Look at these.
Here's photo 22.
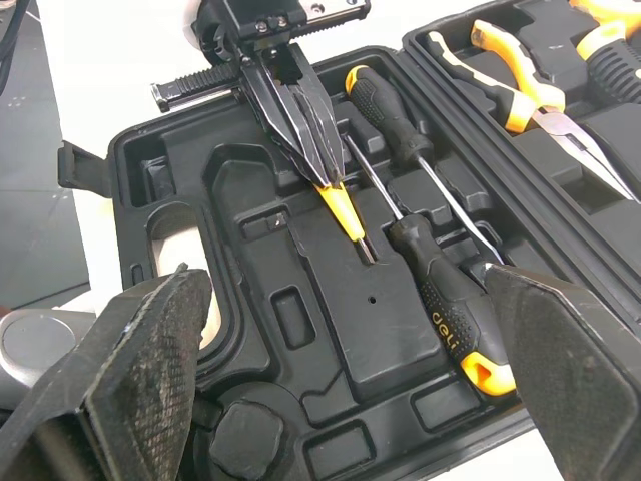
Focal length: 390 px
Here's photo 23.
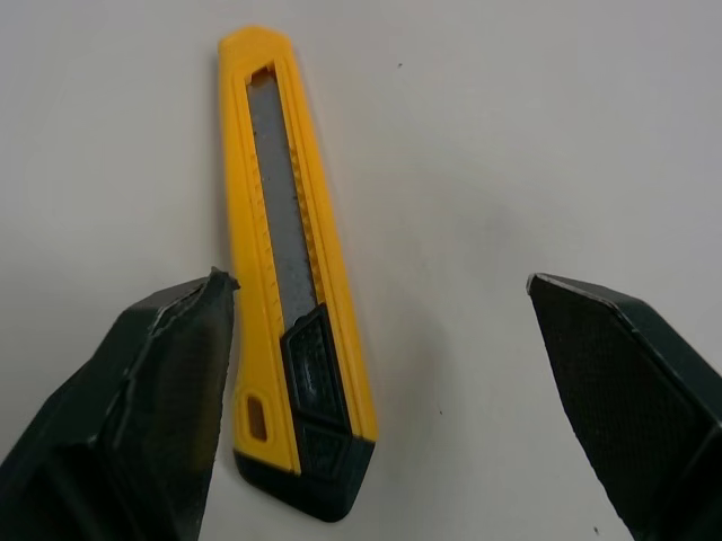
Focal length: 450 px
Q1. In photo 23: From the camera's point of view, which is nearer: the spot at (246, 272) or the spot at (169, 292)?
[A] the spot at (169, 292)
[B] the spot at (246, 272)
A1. [A]

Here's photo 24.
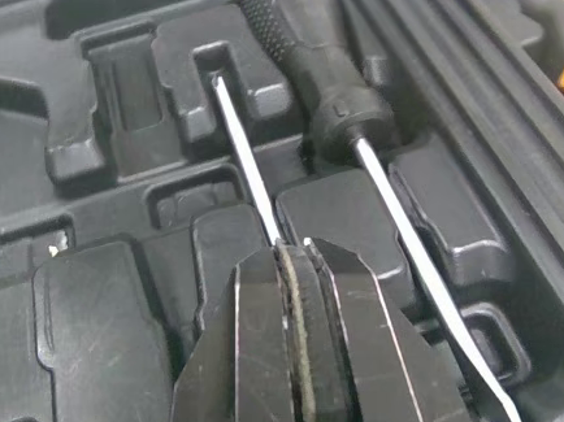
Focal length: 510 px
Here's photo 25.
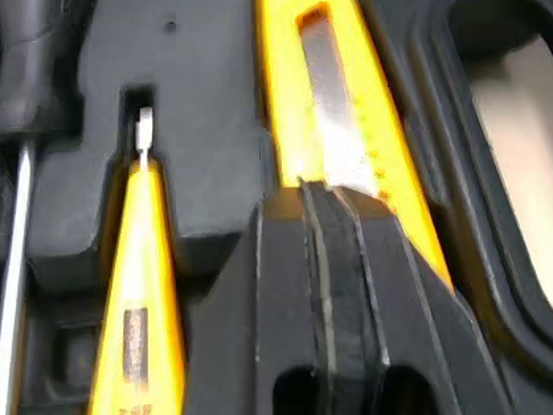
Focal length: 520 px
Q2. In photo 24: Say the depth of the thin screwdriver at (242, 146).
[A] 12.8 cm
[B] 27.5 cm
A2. [A]

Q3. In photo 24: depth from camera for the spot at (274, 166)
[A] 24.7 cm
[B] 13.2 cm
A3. [B]

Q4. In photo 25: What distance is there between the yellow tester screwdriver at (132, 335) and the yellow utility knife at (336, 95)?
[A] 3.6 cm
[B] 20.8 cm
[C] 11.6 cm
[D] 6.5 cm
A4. [D]

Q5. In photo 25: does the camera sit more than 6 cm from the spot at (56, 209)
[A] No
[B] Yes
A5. [B]

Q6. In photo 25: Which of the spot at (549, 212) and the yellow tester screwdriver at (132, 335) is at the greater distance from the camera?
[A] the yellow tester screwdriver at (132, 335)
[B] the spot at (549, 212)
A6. [B]

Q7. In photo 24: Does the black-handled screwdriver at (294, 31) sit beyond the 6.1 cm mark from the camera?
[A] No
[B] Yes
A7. [B]

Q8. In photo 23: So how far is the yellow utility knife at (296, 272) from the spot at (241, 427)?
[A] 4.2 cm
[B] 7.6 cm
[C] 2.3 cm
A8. [A]

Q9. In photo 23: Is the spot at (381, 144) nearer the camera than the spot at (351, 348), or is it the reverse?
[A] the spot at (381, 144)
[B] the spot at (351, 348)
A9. [B]

